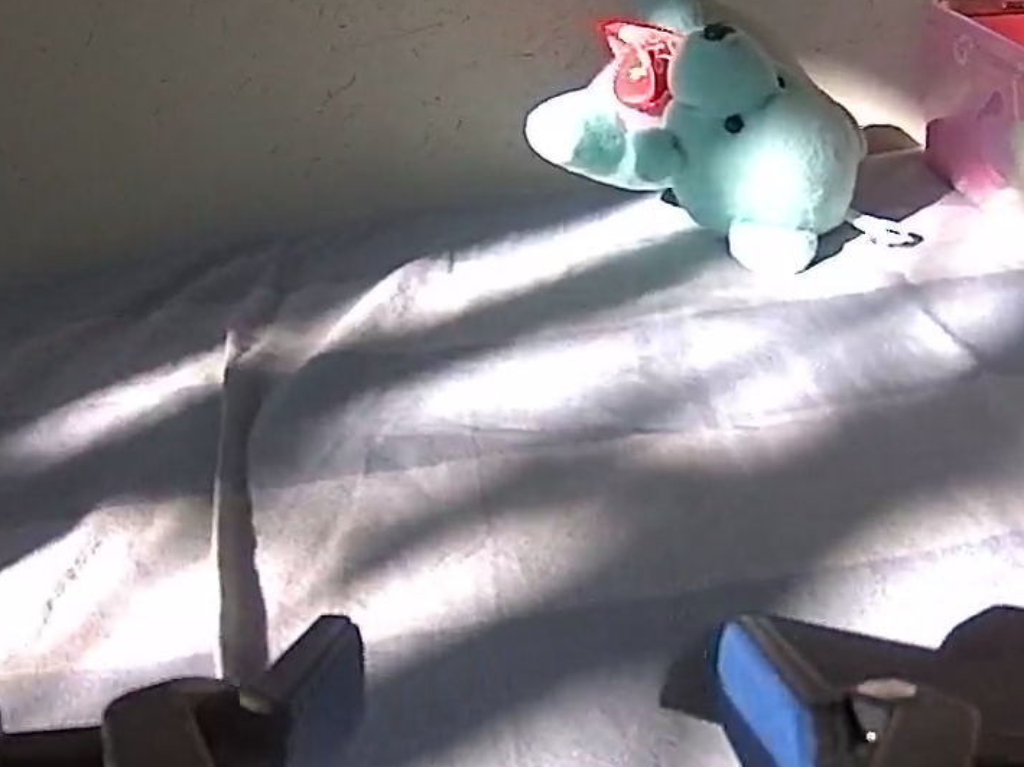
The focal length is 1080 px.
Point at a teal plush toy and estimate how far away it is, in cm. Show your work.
Position in the image: (695, 114)
Endpoints: (605, 70), (842, 222)
Size in the image = √((842 - 605)² + (222 - 70)²) = 282 px
True size ≈ 9.6 cm
Distance from the camera = focal length × true size / size in the image = 1080 × 9.6 / 282 = 36.8 cm
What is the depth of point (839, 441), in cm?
26.3
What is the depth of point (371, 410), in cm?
29.9
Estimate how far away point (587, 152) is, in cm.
35.6
